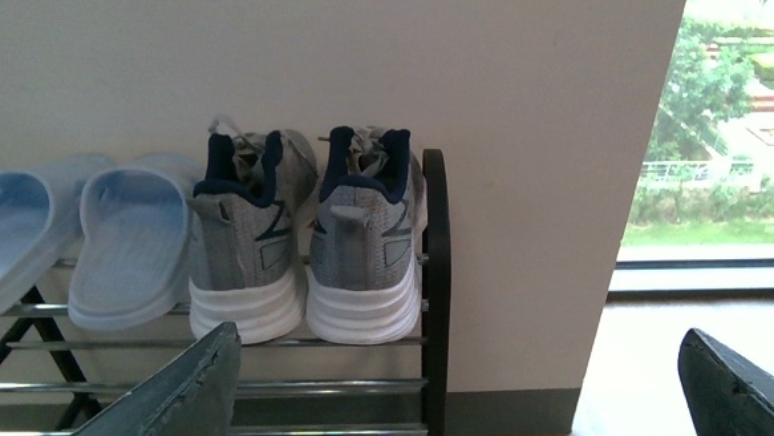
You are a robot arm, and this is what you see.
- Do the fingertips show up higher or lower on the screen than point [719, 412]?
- higher
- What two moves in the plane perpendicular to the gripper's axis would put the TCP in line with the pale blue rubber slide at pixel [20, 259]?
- left: 30.0 centimeters / down: 14.6 centimeters
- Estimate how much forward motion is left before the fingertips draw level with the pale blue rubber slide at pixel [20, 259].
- approx. 24.2 centimeters
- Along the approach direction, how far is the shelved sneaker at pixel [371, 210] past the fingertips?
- approx. 22.0 centimeters
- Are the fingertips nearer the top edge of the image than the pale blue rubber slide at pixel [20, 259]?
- no
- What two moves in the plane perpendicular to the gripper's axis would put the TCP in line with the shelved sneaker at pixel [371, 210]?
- left: 3.8 centimeters / down: 9.2 centimeters
